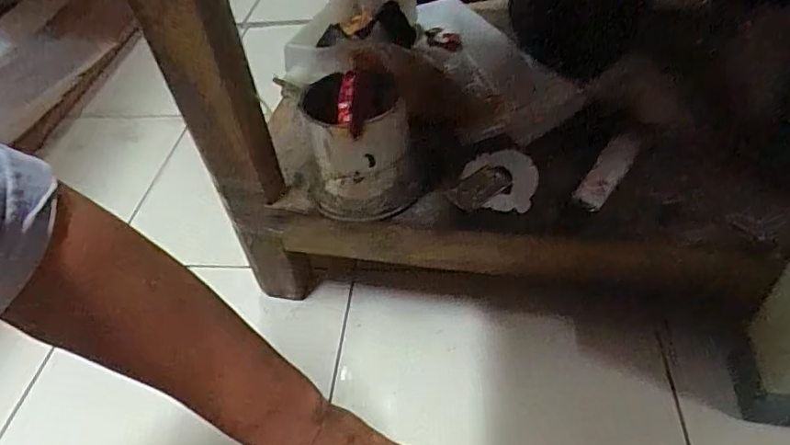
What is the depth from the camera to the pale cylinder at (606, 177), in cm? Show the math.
Opposite edges: (634, 133), (584, 206)
Actual size parallel to the image plane ≈ 7.5 cm
Size in the image = √((634 − 584)² + (206 − 133)²) = 88 px
Focal length ≈ 540 px
Depth = focal length × actual size / size in the image = 540 × 7.5 / 88 = 46.0 cm
